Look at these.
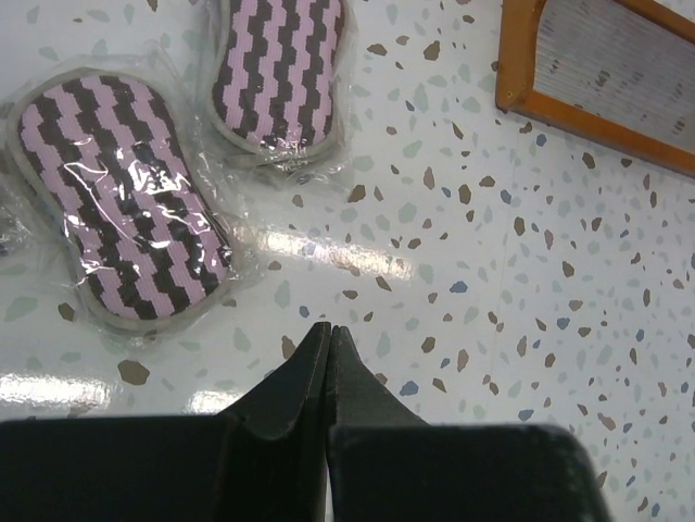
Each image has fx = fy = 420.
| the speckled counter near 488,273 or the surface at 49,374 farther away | speckled counter near 488,273 |
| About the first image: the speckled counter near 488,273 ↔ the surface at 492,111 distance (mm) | 162 |
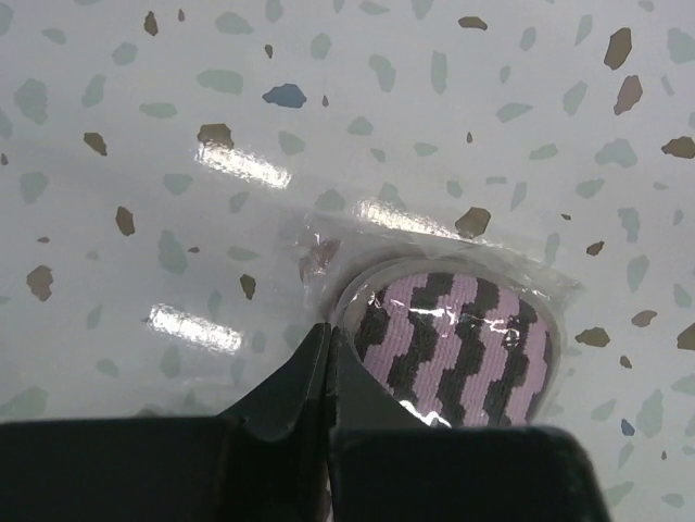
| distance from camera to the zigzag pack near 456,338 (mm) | 157 |
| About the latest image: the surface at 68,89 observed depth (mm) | 192 |
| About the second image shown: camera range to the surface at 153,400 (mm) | 210 |
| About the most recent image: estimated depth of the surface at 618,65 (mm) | 208 |
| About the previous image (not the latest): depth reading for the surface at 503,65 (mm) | 417 |
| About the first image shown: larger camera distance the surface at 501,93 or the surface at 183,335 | surface at 501,93 |
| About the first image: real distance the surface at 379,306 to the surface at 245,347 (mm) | 114 |
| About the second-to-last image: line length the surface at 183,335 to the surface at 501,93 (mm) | 363 |
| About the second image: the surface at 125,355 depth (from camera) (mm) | 207 |
